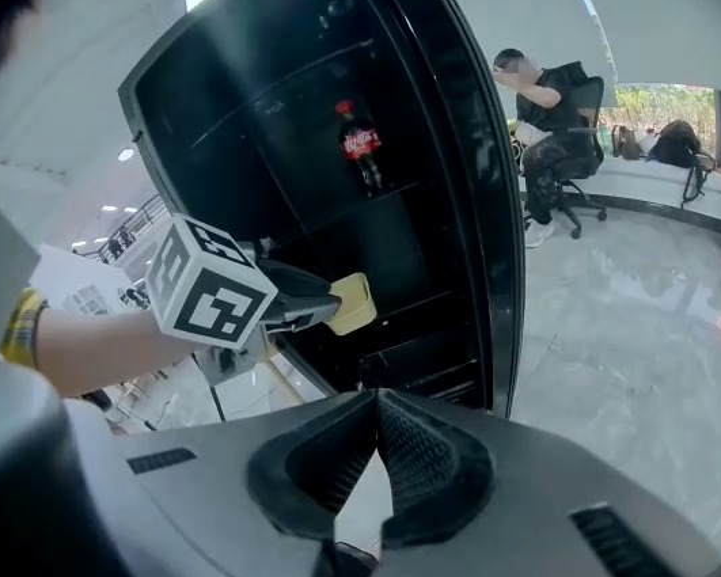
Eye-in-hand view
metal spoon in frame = false
fridge in view = true
